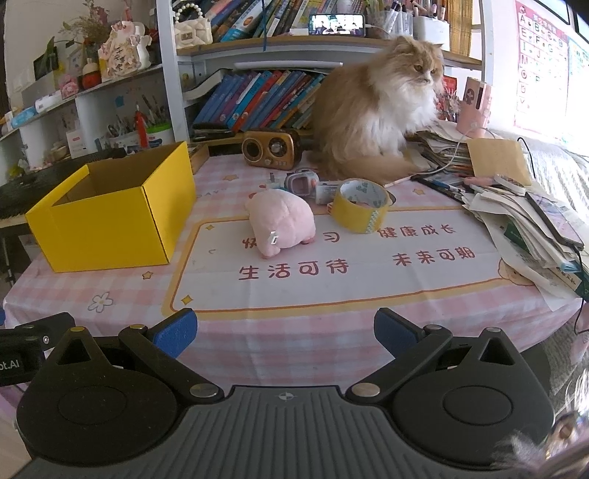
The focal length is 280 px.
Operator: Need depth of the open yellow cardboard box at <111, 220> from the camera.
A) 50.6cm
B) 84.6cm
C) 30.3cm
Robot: C
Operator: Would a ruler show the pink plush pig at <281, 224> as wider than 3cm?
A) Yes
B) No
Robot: A
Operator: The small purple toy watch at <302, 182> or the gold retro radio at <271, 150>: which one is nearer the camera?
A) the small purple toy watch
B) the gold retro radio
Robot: A
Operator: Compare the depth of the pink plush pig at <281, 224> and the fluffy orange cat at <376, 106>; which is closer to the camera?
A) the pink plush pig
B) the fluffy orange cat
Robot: A
